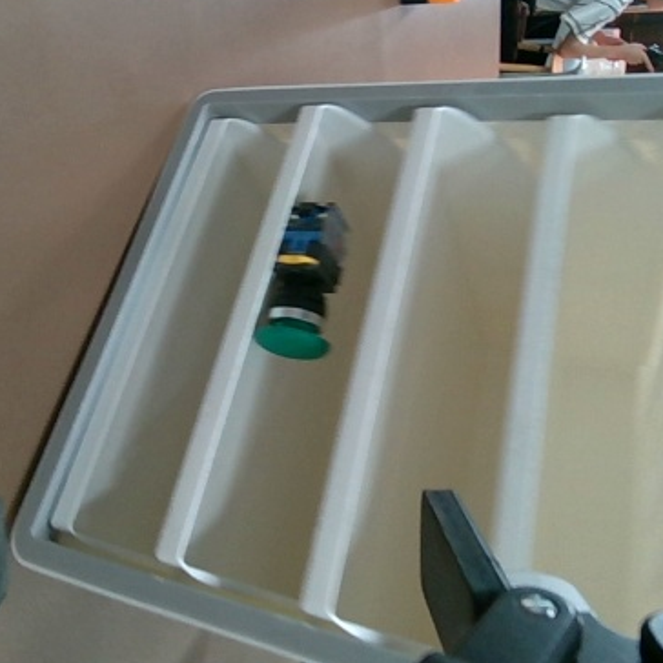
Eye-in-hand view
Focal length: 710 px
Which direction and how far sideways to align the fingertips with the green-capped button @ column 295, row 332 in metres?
right by 0.028 m
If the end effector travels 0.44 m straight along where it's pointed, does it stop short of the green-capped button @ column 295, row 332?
no
